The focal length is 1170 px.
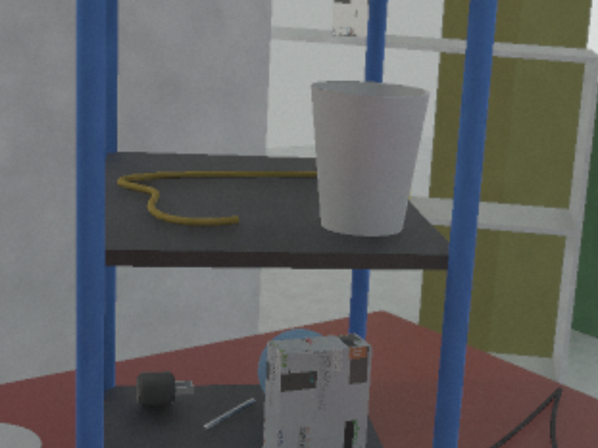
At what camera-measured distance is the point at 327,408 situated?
2.770 ft

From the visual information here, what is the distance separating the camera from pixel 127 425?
90.1cm

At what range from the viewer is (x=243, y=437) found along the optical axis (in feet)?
2.914

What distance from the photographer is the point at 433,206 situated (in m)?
2.199

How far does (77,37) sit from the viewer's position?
0.614 metres

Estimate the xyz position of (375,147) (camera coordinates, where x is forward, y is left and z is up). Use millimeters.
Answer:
(685, -45, 45)

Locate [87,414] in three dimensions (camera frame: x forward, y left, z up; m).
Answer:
(0.659, 0.117, -0.106)

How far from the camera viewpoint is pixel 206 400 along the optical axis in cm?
95.6

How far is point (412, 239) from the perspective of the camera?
703 mm

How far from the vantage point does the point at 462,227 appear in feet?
2.169

